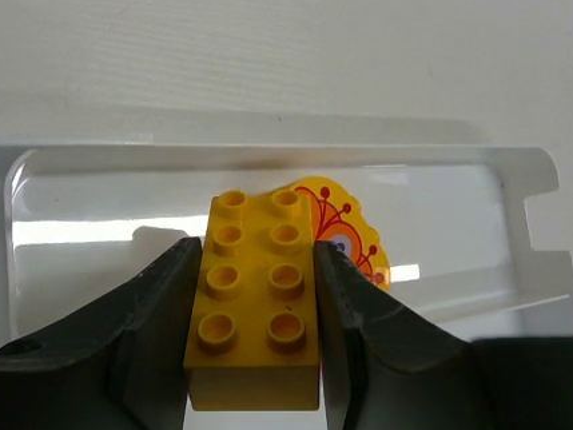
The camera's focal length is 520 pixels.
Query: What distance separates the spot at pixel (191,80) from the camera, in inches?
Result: 8.8 inches.
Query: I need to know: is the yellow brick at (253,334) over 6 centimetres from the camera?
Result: Yes.
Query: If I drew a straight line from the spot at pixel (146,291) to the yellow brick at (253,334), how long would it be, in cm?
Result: 2.9 centimetres.
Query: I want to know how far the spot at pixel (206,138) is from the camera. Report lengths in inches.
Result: 8.8 inches.
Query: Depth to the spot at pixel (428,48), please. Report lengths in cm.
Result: 29.3 centimetres.
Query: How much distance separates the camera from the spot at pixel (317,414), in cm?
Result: 23.0 centimetres.
